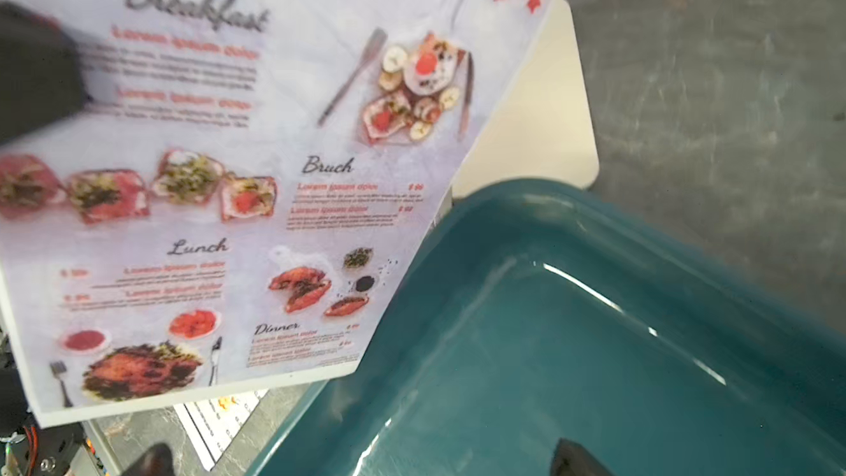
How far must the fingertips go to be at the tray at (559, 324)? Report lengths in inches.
Approx. 7.6 inches

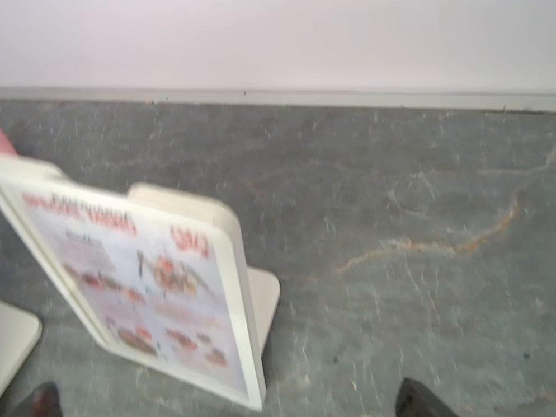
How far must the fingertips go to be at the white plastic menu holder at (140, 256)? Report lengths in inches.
Approx. 5.3 inches

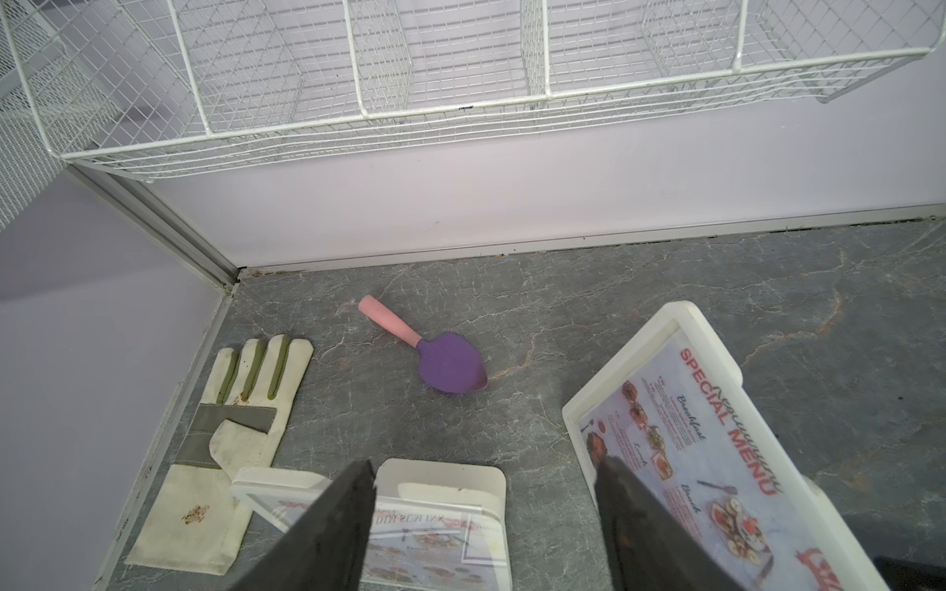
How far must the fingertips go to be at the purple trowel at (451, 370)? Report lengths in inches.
Approx. 13.6 inches

